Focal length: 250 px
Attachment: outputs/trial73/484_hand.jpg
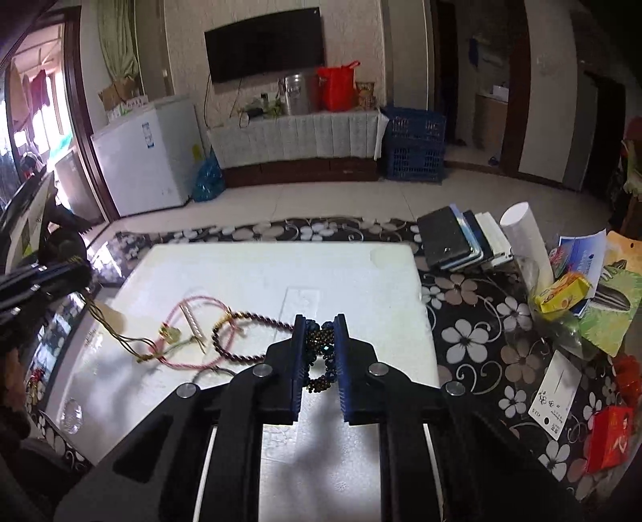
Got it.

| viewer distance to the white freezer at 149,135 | 1.22 m |
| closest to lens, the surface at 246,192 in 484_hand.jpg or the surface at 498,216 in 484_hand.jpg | The surface at 498,216 in 484_hand.jpg |
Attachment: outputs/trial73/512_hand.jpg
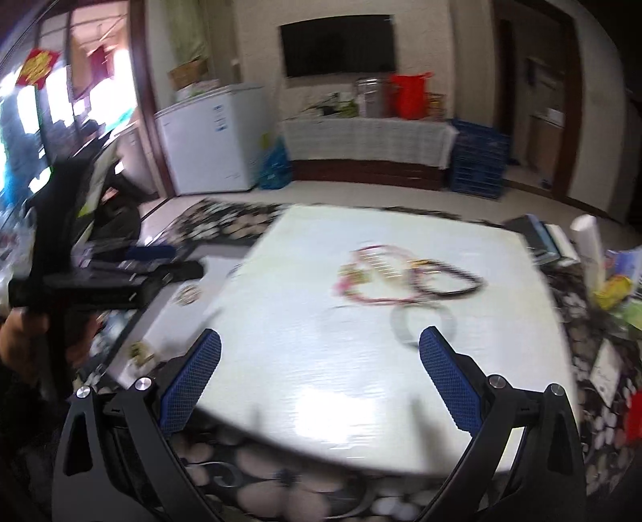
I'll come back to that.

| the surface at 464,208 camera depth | 1.37 m |
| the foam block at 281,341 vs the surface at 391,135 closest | The foam block at 281,341 |
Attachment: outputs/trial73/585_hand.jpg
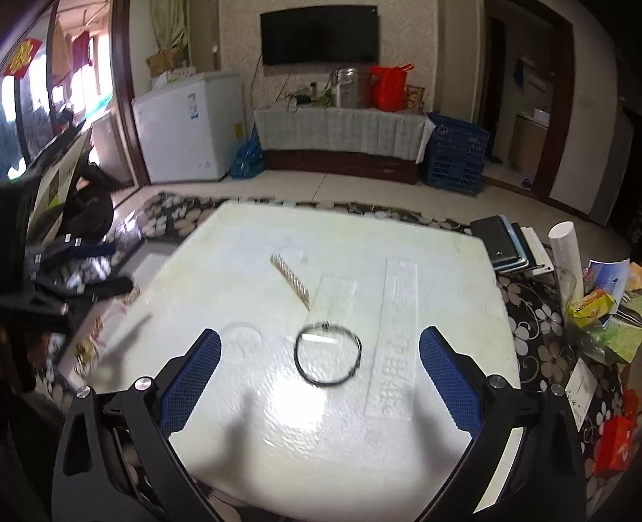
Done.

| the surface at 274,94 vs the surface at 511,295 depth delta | 1.39 m |
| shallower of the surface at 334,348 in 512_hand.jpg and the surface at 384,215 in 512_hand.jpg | The surface at 334,348 in 512_hand.jpg |
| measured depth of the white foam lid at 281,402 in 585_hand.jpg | 0.13 m |
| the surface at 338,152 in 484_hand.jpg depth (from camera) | 1.50 m |
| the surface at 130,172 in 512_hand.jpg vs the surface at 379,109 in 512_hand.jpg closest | The surface at 379,109 in 512_hand.jpg |
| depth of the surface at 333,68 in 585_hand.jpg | 1.45 m |
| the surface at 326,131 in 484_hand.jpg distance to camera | 1.40 m |
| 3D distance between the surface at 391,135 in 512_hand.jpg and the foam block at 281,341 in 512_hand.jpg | 1.60 m |
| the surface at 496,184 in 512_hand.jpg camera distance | 1.39 m |
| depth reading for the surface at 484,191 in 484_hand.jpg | 1.52 m |
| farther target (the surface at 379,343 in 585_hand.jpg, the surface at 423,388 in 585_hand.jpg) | The surface at 379,343 in 585_hand.jpg |
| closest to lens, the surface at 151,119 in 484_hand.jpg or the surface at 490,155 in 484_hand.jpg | The surface at 151,119 in 484_hand.jpg |
